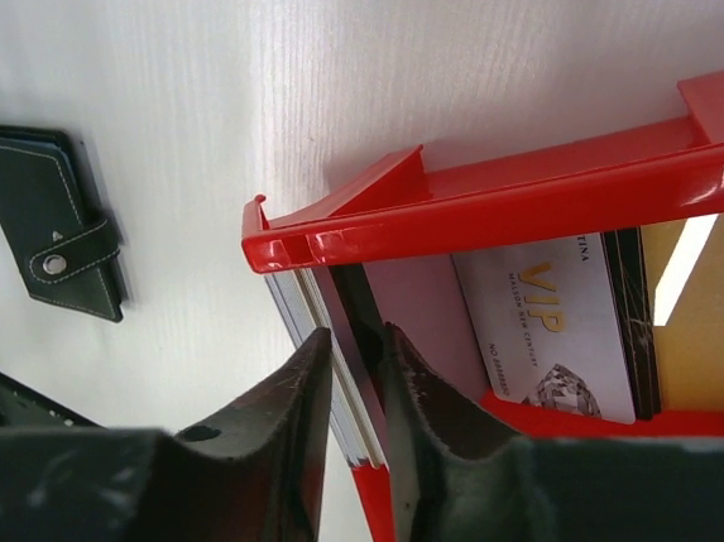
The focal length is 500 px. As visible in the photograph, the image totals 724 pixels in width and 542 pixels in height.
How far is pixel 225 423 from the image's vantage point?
0.255ft

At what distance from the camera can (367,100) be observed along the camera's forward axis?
17.4 cm

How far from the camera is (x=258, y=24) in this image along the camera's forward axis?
0.586ft

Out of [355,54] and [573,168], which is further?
[355,54]

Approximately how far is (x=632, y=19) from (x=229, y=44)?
13.7 centimetres

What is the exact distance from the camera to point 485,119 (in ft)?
0.523

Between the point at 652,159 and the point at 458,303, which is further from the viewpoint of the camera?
the point at 458,303

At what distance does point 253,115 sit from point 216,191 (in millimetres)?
43

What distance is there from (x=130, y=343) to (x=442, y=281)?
0.226m

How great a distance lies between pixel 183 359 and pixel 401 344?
0.211 meters

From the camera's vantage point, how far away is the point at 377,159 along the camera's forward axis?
183 mm

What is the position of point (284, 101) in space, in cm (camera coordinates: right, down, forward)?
(-2.9, -6.4, 18.8)

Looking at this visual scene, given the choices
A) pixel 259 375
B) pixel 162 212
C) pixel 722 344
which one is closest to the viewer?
pixel 722 344

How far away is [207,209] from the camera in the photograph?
0.232 m

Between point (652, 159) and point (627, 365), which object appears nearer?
point (652, 159)

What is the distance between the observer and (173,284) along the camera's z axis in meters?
0.268

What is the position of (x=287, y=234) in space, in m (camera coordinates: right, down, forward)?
(-0.017, -0.008, 0.111)

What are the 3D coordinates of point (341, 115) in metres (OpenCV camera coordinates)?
(-0.007, -0.057, 0.181)

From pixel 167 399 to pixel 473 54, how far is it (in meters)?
0.282

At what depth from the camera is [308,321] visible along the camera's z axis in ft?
0.442

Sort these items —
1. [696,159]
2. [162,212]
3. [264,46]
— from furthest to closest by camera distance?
[162,212] → [264,46] → [696,159]

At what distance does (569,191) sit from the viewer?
0.263 feet

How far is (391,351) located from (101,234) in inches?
7.85
